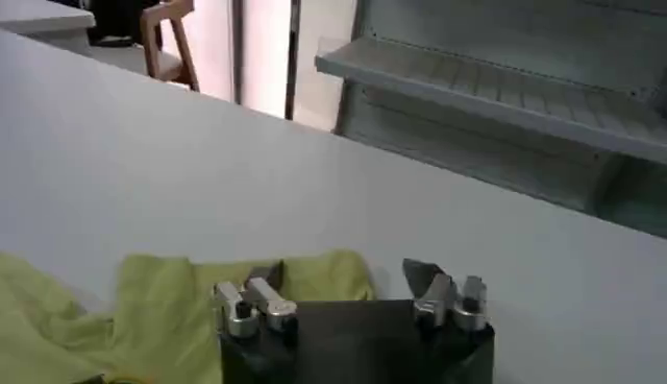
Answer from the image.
Is pixel (546,28) located more distant from the camera compared to pixel (174,286)? Write 1 for yes and 0 for no.

1

Need the camera-distance difference: pixel (404,54) minus pixel (505,99). Answer in millimetres.

158 mm

For this image, determine the depth of pixel (631,143). Answer in millimetres.

716 mm

Give me the depth of pixel (576,337). Answer in millimetres.

202 mm

If you stretched a string from pixel (631,143) straight to pixel (174,286), how long would it be in millimetres?

894 mm

